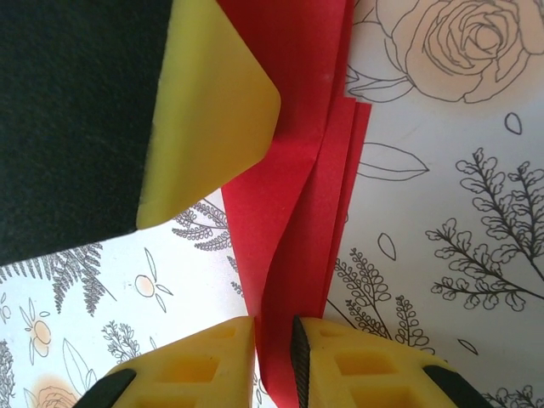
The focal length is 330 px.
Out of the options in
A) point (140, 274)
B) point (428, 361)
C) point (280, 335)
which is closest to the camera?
point (428, 361)

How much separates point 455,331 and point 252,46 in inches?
3.34

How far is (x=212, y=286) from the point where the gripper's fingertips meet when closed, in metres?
0.025

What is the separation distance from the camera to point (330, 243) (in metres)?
0.085

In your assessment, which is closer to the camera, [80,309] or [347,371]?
[347,371]

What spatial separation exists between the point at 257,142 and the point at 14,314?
15.1cm

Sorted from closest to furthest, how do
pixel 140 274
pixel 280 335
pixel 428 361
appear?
pixel 428 361 < pixel 280 335 < pixel 140 274

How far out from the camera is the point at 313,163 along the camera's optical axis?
0.272ft

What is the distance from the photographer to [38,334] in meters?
0.143

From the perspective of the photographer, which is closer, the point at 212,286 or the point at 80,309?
the point at 212,286

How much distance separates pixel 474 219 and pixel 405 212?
0.015 meters

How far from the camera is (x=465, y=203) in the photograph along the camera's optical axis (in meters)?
0.073

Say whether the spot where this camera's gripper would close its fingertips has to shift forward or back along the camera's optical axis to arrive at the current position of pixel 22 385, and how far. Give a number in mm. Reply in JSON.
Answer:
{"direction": "forward", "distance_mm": 61}

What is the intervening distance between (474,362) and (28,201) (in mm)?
94

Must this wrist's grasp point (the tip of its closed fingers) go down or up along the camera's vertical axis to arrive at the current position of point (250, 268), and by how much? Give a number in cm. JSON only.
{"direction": "up", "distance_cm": 1.8}

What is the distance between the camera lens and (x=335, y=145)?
8.1 centimetres

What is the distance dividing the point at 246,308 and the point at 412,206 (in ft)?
0.184

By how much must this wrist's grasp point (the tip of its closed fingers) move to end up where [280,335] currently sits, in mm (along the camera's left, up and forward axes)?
(0, -1, 0)

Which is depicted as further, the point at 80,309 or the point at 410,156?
the point at 80,309

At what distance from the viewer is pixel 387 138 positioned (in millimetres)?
77

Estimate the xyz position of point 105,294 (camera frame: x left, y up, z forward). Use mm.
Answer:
(63, -34, 123)

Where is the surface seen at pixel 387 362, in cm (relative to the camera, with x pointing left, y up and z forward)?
(-2.3, -3.2, 6.7)

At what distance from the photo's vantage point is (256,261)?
0.301 ft

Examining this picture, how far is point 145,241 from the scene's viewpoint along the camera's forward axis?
11.1cm

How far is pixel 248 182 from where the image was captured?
8.9 cm

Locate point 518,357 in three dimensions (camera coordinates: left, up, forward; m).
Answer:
(-0.055, -0.034, 0.074)

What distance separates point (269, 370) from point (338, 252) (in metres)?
0.041
